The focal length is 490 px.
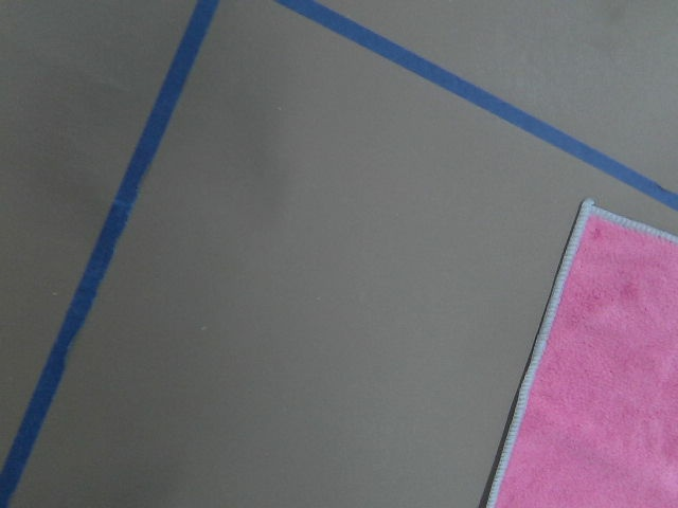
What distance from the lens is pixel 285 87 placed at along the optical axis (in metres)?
0.25

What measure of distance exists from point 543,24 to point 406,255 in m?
0.15

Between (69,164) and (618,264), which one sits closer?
(69,164)

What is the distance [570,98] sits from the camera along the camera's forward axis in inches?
11.07

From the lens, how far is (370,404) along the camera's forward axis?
0.27 meters

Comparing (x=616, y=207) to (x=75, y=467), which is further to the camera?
(x=616, y=207)

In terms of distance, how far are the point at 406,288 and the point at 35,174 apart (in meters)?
0.19

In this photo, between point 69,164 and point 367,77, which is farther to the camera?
point 367,77

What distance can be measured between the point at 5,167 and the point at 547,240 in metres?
0.28

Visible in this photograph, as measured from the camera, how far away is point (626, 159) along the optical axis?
290 mm

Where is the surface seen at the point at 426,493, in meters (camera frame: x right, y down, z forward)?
(0.050, 0.136, 0.282)

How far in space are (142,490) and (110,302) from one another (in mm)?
98

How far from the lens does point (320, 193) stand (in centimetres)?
25.8

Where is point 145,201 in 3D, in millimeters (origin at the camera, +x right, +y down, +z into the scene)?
(-95, -27, 243)

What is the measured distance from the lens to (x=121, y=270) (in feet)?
0.80

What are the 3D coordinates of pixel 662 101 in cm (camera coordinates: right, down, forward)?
(19.3, -9.3, 29.2)

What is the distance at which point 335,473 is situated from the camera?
27.1 centimetres

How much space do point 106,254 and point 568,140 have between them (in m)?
0.26

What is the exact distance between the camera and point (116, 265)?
24.2cm

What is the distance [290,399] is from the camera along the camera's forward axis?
264 mm

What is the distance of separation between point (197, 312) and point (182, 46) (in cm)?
13.3
